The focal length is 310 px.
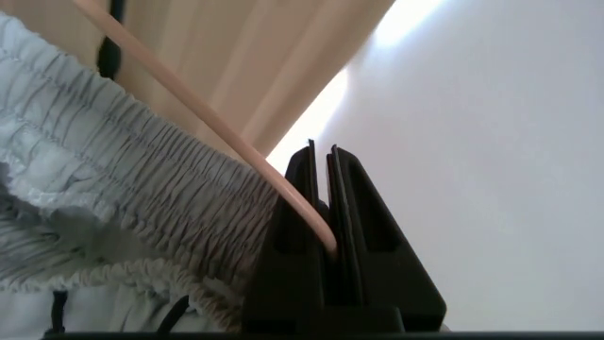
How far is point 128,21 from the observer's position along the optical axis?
64.8 cm

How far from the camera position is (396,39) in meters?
0.943

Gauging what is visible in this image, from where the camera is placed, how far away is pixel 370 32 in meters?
0.974
